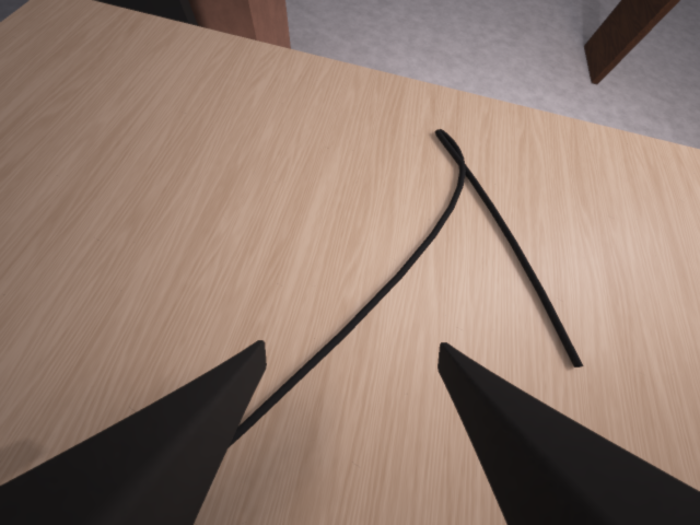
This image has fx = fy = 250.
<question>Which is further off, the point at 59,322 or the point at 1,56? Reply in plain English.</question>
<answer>The point at 1,56.</answer>
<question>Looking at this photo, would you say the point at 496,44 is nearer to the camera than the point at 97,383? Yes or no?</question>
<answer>No.</answer>
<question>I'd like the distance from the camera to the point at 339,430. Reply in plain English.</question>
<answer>It's 18.7 cm away.</answer>
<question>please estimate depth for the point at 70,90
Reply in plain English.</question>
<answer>Approximately 28.0 cm.</answer>
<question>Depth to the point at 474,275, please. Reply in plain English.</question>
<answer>It's 24.2 cm away.</answer>
